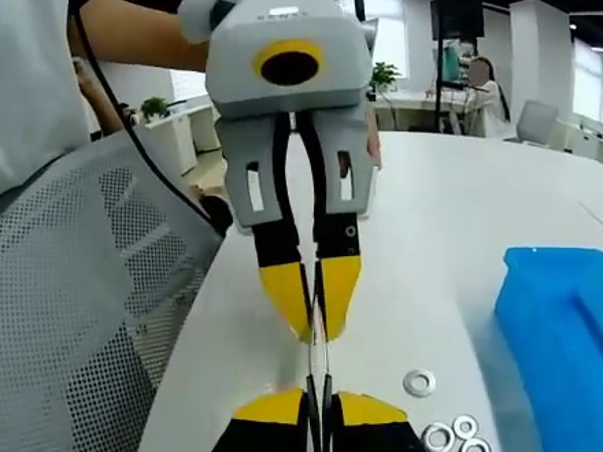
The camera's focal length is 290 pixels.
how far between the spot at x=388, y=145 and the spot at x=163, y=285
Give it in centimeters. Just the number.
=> 54.2
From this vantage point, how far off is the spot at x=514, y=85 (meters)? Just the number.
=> 3.002
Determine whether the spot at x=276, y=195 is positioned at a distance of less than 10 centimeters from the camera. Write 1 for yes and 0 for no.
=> 0
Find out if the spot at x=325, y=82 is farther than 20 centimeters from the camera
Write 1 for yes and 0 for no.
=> 0
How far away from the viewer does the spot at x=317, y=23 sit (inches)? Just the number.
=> 3.5
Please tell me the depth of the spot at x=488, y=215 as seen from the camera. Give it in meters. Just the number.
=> 0.314
